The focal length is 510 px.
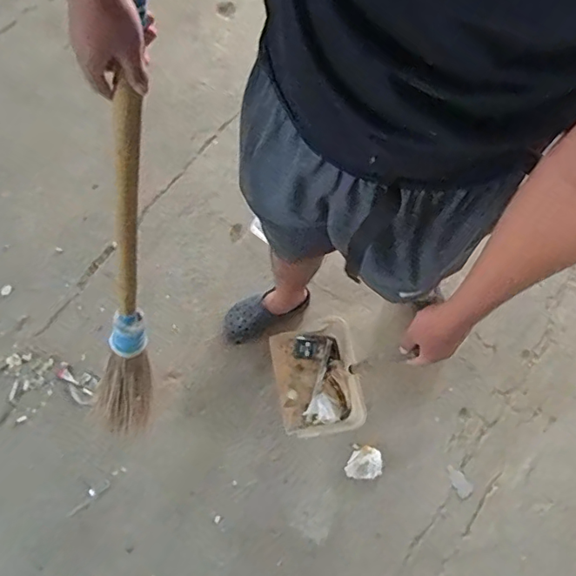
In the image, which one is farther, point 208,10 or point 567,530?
point 208,10

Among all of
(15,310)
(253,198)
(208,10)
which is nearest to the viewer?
(253,198)

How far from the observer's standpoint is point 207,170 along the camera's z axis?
1.555 metres

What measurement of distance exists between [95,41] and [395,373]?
1.147 meters

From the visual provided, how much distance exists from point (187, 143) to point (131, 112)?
1055mm

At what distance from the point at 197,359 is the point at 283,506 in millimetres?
442

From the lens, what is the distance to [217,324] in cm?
141.1

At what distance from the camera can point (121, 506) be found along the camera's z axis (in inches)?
51.05

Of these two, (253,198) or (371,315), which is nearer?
(253,198)

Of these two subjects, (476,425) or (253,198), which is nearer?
(253,198)

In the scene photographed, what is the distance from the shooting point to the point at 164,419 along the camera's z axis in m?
1.351

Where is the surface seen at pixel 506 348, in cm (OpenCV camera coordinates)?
(61.8, 17.1, 144.3)

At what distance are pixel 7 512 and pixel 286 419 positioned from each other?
0.729 meters

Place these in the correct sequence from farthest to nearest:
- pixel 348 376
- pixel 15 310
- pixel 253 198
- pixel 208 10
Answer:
pixel 208 10
pixel 15 310
pixel 348 376
pixel 253 198

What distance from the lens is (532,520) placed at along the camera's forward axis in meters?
1.311

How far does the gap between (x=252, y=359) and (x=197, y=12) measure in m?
1.149

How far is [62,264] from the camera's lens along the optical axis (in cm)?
145.1

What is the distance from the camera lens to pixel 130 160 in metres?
0.625

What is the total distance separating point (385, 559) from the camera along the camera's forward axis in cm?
129.1

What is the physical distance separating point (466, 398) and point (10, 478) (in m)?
1.218

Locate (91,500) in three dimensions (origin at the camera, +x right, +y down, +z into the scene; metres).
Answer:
(-0.497, 0.539, 1.295)

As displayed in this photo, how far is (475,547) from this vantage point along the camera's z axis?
1305 mm

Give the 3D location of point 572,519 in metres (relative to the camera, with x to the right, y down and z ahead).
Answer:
(0.724, 0.591, 1.302)
